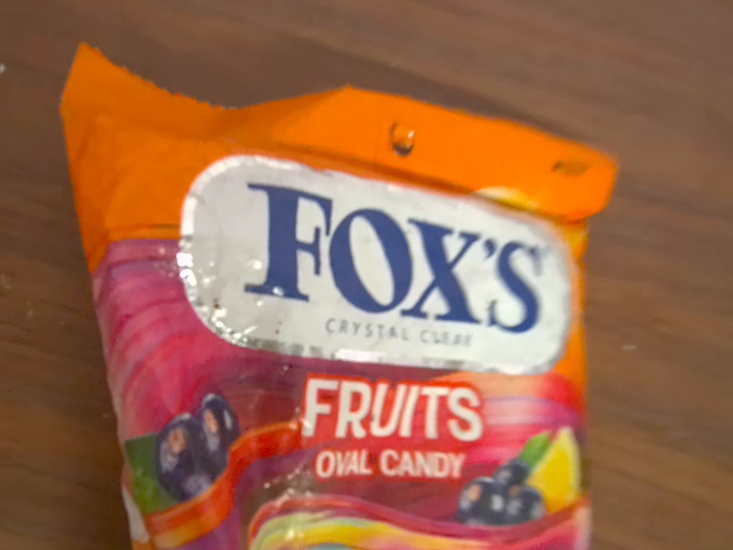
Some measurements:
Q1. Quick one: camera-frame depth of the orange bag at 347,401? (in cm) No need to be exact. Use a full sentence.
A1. The z-distance from the camera to the orange bag at 347,401 is 10 centimetres.

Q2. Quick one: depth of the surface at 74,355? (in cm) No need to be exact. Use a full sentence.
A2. The z-distance from the camera to the surface at 74,355 is 11 centimetres.

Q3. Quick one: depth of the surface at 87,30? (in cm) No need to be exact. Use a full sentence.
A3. The z-distance from the camera to the surface at 87,30 is 12 centimetres.

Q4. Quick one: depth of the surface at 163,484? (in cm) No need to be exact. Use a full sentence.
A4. The z-distance from the camera to the surface at 163,484 is 8 centimetres.

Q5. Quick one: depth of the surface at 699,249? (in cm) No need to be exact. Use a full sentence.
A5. The z-distance from the camera to the surface at 699,249 is 20 centimetres.

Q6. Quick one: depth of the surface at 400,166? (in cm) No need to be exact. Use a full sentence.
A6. The z-distance from the camera to the surface at 400,166 is 12 centimetres.

